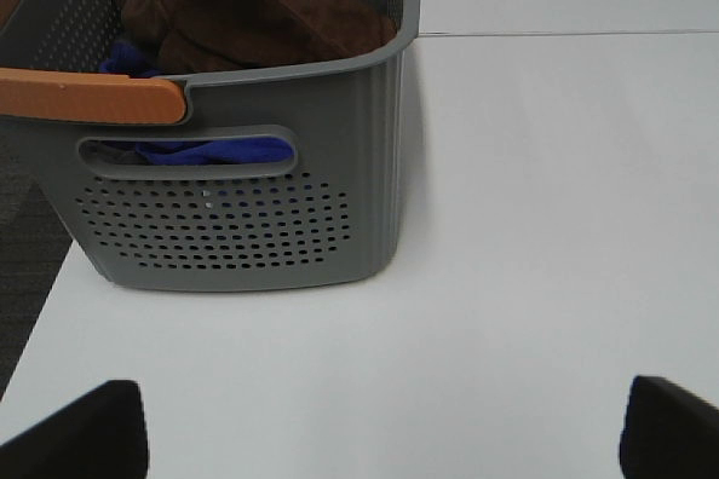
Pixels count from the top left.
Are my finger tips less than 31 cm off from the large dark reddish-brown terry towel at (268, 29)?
no

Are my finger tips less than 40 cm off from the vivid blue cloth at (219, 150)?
yes

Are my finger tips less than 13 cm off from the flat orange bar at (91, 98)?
no

